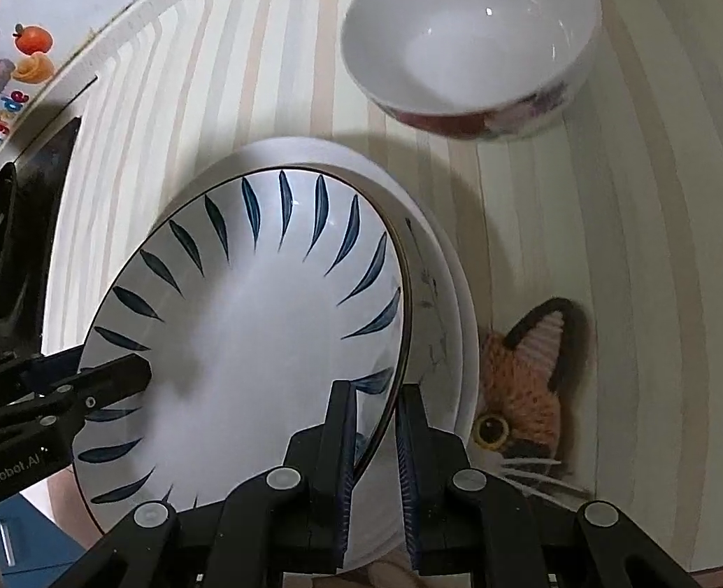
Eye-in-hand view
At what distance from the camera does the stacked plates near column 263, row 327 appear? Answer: approximately 18.0 centimetres
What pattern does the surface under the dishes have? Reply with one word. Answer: Stripes
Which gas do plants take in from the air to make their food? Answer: Carbon dioxide
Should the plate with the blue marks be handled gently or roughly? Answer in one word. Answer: Gently
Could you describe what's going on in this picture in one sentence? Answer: Black robot grippers are at a white plate with dark blue leaf-like marks around its rim, above other plates on a striped surface, with a white bowl nearby.
